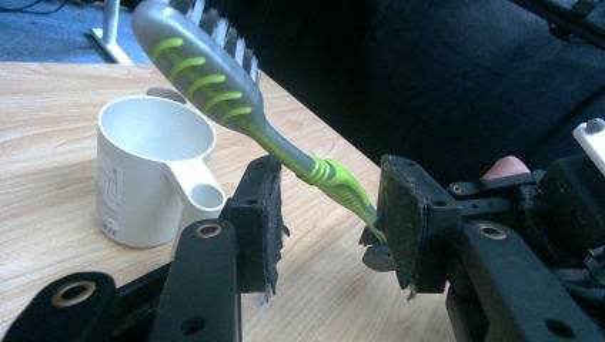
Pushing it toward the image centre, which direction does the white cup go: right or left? right
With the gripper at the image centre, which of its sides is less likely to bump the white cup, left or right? right
